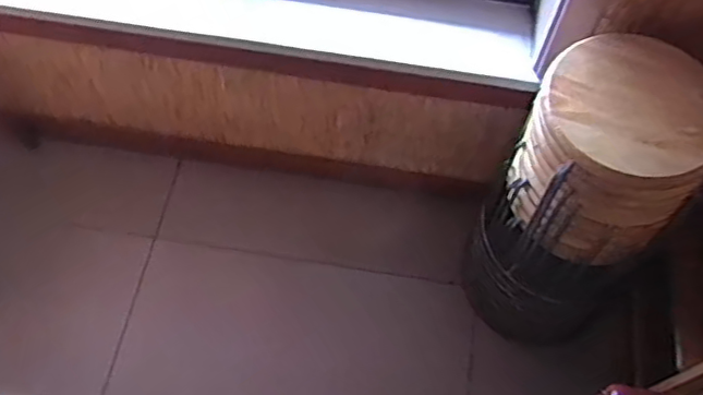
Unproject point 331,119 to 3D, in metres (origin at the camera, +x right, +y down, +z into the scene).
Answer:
(-0.046, -0.181, 1.617)

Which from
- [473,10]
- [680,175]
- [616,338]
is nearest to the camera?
[680,175]

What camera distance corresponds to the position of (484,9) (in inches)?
54.67

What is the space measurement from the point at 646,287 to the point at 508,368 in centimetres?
38.1

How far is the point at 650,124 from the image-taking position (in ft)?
3.427

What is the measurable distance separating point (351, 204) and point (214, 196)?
355 mm

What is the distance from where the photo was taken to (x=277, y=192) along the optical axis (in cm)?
180.0

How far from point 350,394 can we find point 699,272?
83.5 cm

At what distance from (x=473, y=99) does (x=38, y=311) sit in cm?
109.8

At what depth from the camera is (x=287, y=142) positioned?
1.707 metres

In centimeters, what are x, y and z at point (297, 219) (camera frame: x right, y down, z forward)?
(-14.2, 5.8, 181.9)

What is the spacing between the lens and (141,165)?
173.1 cm

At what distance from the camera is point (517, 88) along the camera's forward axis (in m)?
1.314

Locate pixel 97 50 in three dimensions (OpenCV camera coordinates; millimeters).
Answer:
(-547, -316, 1504)

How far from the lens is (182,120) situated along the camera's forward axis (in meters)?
1.669

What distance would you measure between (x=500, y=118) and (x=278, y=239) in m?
0.692

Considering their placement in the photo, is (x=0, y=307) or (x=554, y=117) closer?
(x=554, y=117)

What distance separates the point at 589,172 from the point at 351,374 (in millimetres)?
886

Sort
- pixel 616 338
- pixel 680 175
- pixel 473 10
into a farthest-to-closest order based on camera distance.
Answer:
1. pixel 616 338
2. pixel 473 10
3. pixel 680 175

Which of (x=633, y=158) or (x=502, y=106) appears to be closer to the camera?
(x=633, y=158)

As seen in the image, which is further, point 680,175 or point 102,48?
point 102,48

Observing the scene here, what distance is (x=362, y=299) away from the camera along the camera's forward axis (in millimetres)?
1667

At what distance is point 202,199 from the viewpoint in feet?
5.913
